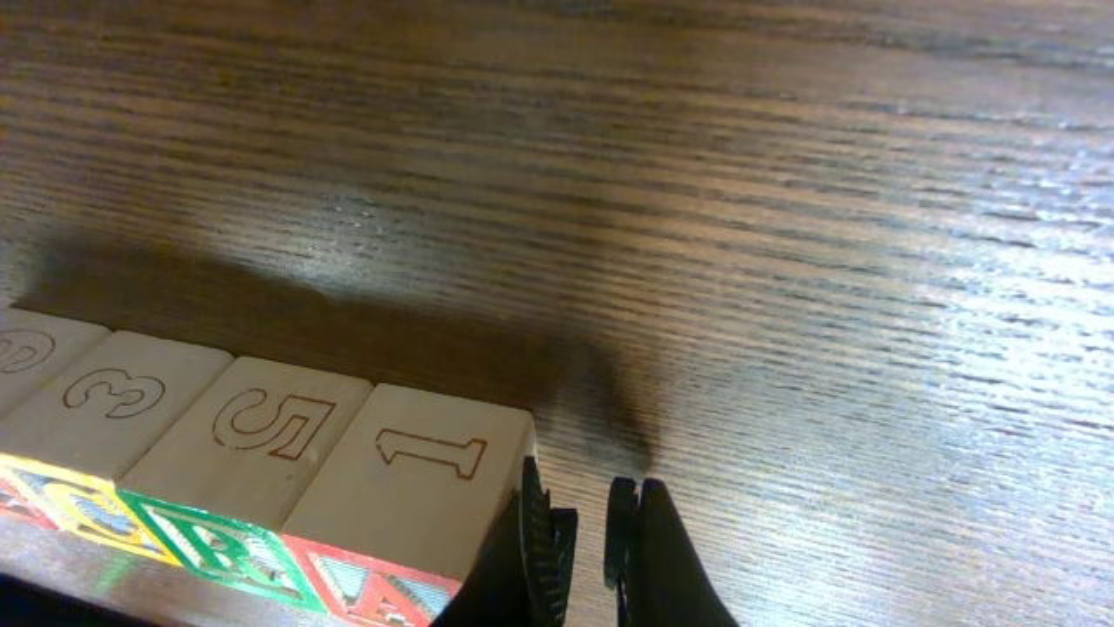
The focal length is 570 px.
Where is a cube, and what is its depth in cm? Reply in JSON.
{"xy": [214, 486], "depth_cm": 8.7}
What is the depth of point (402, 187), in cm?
7.5
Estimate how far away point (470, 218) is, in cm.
7.5
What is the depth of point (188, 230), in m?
0.092
